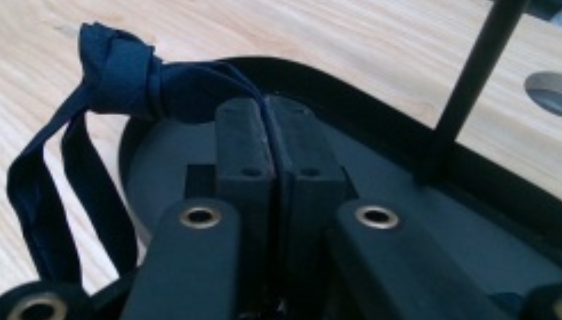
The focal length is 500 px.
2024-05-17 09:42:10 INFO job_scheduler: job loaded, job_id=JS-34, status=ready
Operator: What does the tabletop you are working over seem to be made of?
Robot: It seems to be made of wood or a wood-look laminate.
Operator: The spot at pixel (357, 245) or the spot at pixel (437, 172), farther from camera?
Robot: the spot at pixel (437, 172)
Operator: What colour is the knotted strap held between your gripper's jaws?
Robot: Dark blue
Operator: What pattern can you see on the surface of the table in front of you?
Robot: Streaky wood grain
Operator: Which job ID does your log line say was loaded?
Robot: JS-34
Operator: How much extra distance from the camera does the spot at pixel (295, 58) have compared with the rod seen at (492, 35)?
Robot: around 155 mm
